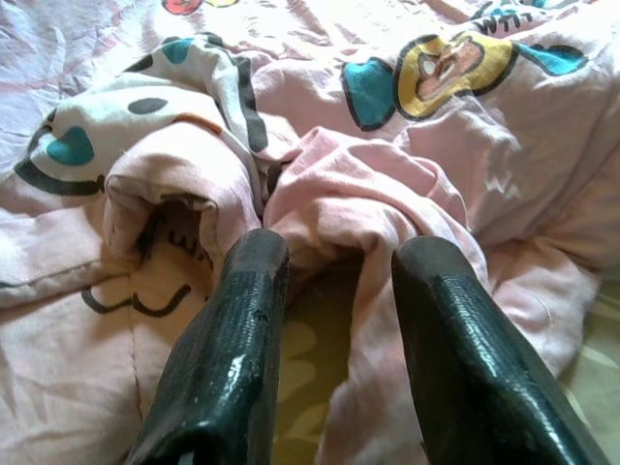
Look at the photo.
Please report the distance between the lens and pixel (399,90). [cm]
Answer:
21.0 cm.
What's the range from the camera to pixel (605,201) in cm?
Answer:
18.7 cm.
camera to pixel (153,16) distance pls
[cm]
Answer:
34.0 cm.
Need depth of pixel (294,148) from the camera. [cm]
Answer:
17.7 cm.
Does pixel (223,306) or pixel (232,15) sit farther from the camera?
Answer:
Pixel (232,15).
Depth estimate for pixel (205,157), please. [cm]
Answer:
15.6 cm.
